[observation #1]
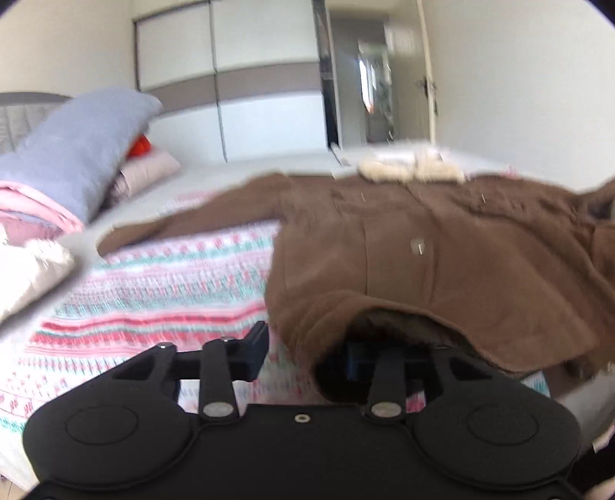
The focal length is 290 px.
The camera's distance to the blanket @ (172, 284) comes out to 30 centimetres.
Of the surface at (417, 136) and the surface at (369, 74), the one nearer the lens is the surface at (417, 136).
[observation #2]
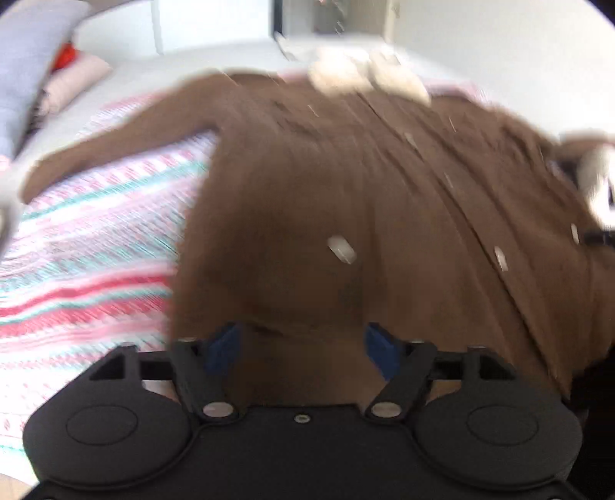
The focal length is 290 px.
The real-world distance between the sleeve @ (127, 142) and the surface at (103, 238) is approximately 18 centimetres.
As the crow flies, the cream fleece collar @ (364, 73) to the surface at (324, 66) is 8 centimetres.
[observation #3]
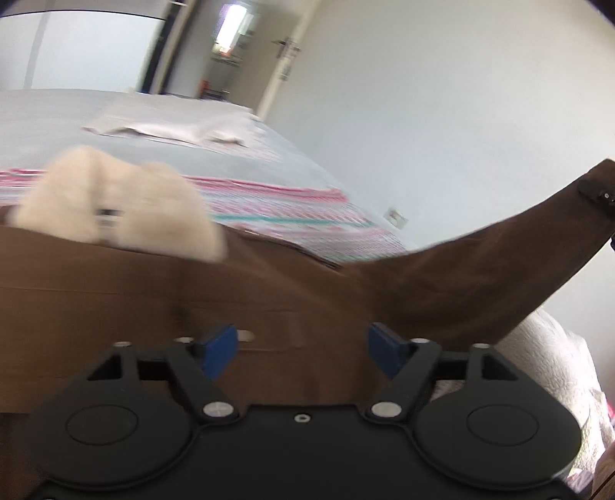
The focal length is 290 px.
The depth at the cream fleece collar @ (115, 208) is 29 centimetres.
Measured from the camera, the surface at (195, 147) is 63 centimetres away.
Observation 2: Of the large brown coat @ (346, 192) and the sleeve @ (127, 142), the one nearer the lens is the large brown coat.
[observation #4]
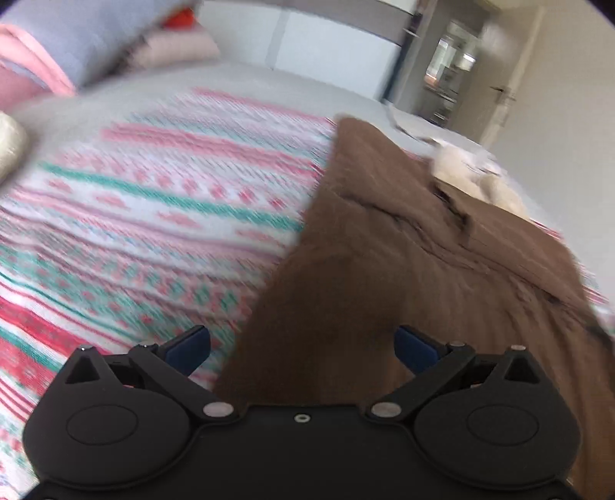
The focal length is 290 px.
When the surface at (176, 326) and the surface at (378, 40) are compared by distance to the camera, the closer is the surface at (176, 326).
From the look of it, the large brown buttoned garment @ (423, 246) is 26 centimetres from the camera.
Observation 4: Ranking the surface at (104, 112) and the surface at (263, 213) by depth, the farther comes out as the surface at (104, 112).
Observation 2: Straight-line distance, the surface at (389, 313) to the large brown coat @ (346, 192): 12 centimetres.
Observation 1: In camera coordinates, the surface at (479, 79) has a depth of 140 centimetres.
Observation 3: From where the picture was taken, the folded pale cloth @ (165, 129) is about 60 centimetres away.
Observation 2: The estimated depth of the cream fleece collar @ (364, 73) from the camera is 49 centimetres.
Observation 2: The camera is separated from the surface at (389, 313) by 18 centimetres.
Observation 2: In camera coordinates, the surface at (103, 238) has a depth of 22 centimetres.
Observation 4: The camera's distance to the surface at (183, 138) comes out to 33 centimetres.
